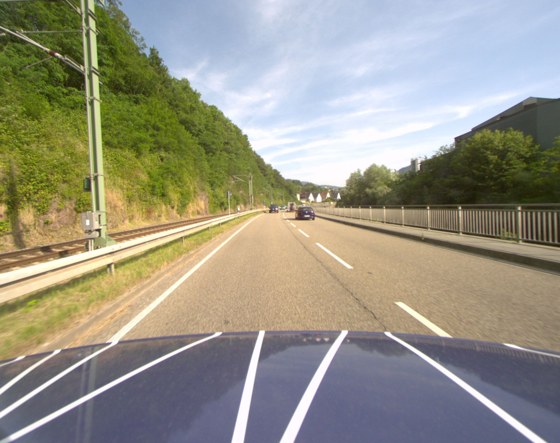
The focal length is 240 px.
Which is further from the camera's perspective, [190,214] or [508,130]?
[508,130]

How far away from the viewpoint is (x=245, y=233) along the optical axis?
14348mm

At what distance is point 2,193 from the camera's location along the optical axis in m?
10.2

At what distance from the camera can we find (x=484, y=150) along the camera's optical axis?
37.5 meters

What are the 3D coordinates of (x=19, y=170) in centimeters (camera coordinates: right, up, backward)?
(-1359, 261, -1158)

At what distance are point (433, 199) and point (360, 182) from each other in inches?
1168

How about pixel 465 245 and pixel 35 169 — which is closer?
pixel 465 245

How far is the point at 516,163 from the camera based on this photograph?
3272cm

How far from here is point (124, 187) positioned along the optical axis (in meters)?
20.3

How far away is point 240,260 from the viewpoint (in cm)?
757

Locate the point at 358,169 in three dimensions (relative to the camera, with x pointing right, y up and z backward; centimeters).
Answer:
(2335, 1569, -7491)

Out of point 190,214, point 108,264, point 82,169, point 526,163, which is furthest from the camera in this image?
point 526,163

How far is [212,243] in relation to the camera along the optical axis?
33.5 ft

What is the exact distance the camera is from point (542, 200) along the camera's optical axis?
95.2ft

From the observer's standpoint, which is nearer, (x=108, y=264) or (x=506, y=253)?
(x=108, y=264)

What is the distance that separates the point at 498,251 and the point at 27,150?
2069 cm

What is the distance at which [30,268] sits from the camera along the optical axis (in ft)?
22.7

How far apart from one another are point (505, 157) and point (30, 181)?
2132 inches

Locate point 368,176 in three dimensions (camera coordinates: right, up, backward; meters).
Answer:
(26.30, 13.84, -75.90)

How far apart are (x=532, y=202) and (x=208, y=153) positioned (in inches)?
2220

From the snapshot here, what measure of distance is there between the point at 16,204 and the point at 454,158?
5525cm

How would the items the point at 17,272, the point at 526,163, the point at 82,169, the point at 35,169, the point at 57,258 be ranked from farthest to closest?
the point at 526,163 > the point at 82,169 > the point at 35,169 > the point at 57,258 > the point at 17,272

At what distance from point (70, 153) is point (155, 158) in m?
15.4
